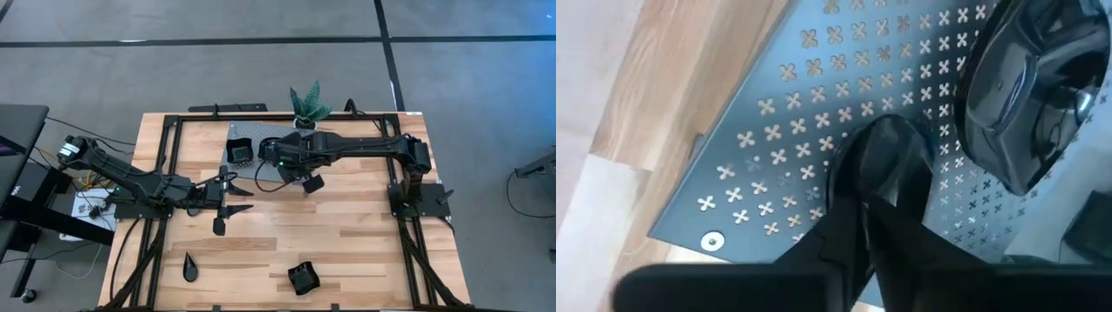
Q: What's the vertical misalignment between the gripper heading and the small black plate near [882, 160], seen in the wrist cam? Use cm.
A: 1.2 cm up
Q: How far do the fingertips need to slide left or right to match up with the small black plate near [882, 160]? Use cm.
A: 0.9 cm to the right
